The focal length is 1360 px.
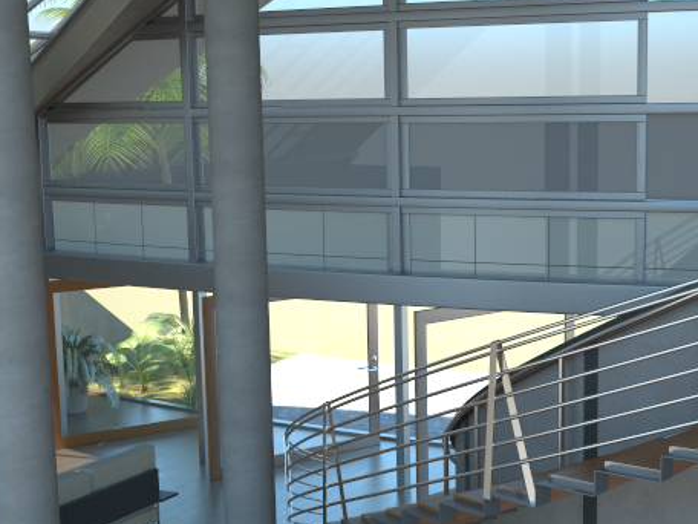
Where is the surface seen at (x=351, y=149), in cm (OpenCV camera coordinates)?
(3, -112, 1369)

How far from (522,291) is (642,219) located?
50.7 inches

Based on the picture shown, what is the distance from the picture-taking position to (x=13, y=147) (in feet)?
24.9

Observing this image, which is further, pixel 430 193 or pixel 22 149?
pixel 430 193

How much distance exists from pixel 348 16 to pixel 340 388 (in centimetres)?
428

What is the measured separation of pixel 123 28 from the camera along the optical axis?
14.9 metres

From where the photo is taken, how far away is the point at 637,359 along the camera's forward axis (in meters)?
6.02

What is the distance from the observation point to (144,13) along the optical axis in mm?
14737

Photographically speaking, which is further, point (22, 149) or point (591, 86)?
point (591, 86)

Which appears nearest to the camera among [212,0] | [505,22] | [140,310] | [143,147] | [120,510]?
[212,0]

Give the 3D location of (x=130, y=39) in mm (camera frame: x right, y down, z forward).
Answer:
(-2363, -2415, 15104)

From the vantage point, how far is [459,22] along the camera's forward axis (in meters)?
12.9

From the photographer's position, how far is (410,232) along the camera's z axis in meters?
13.5

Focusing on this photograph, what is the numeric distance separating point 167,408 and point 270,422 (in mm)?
6981

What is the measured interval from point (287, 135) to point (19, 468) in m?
6.89

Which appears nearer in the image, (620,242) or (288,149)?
(620,242)

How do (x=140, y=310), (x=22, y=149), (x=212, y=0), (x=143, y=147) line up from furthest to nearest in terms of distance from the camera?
(x=140, y=310)
(x=143, y=147)
(x=212, y=0)
(x=22, y=149)

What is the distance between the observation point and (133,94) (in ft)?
49.9

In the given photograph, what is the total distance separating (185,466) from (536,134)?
549 centimetres

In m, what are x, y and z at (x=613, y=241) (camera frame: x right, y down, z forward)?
(2.45, -0.19, 12.52)

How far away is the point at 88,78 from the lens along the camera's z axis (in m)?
15.6

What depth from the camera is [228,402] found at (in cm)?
982

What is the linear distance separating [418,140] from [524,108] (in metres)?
1.16
